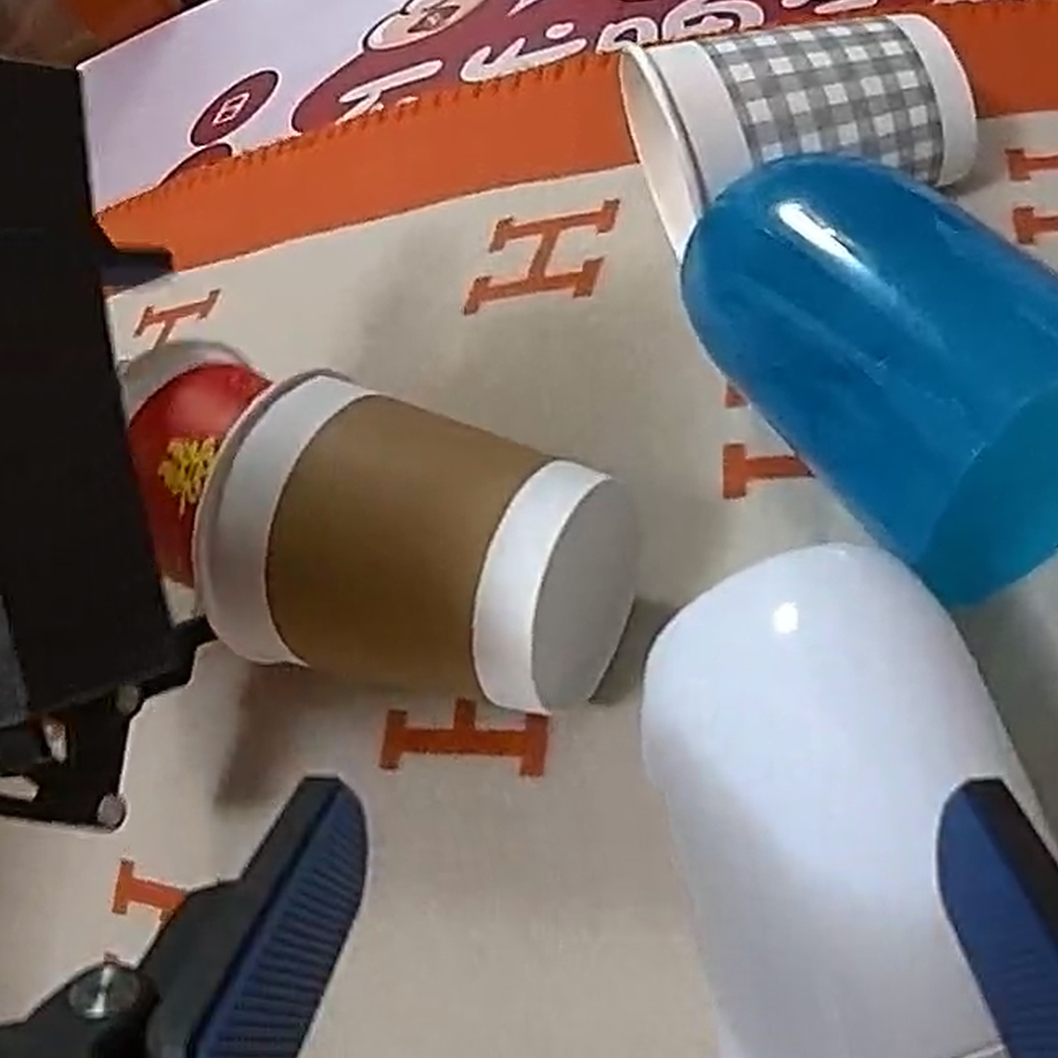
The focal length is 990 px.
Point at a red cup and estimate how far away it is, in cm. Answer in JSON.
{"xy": [183, 439], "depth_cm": 22.3}
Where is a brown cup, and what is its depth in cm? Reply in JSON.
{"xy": [423, 552], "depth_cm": 19.4}
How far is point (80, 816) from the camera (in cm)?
19.9
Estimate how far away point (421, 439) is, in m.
0.208
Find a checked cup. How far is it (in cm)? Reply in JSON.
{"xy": [811, 99], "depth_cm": 23.2}
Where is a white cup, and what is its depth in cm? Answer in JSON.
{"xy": [827, 811], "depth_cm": 14.2}
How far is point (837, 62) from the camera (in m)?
0.235
